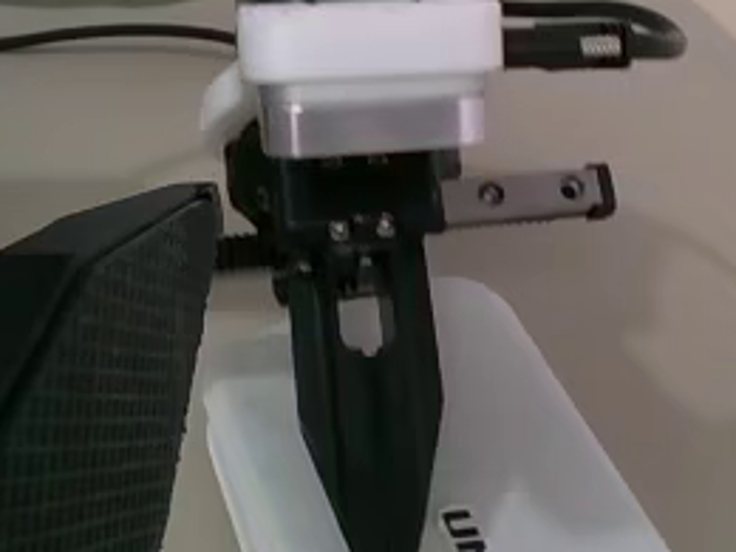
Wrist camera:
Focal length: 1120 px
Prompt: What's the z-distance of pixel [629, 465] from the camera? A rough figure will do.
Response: 300 millimetres

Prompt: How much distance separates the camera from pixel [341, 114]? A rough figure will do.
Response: 226 millimetres

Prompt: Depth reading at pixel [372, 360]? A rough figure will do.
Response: 255 millimetres

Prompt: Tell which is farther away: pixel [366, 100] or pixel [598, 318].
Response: pixel [598, 318]

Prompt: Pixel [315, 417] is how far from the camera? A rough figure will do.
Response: 261 millimetres

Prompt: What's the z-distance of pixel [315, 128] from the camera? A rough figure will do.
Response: 226 millimetres

